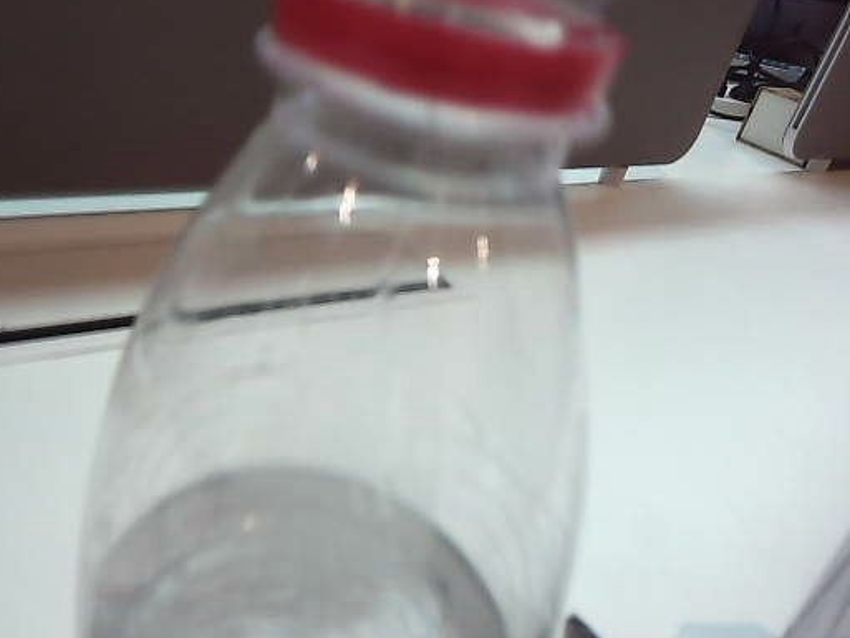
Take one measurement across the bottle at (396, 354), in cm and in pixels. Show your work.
Actual size: about 25.9 cm
Edge pixels: (134, 331), (578, 371)
Apparent size = sqrt((578 - 134)^2 + (371 - 331)^2) = 446 px
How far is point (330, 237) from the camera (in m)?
0.550
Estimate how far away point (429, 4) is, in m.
0.535
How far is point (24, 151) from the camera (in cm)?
46.3
